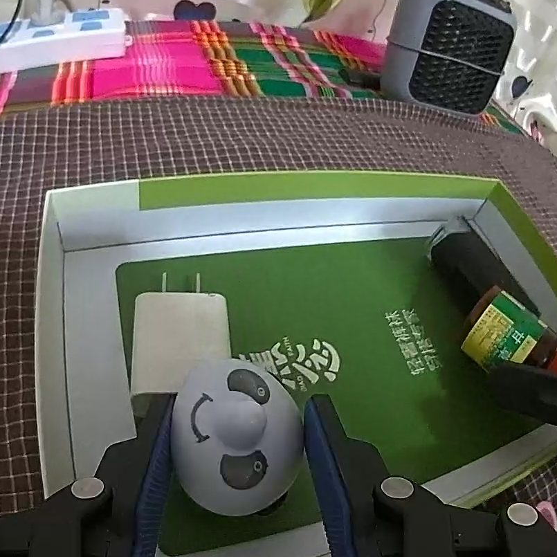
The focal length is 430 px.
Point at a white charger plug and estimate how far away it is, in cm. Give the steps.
Pixel: (180, 338)
Edge pixels: (132, 344), (230, 344)
Span in the image = 230 - 132 = 98 px
Physical span ~ 3.1 cm
Distance from the camera = focal length * physical span / span in the image = 430 * 3.1 / 98 = 13.6 cm
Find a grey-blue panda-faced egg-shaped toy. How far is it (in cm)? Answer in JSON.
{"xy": [234, 436], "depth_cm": 10.2}
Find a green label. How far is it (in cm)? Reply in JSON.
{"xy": [504, 335], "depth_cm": 13.7}
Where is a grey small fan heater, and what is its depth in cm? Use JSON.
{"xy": [446, 33], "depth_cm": 25.6}
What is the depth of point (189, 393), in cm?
11.0
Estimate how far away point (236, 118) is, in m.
0.259
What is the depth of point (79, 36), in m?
0.280
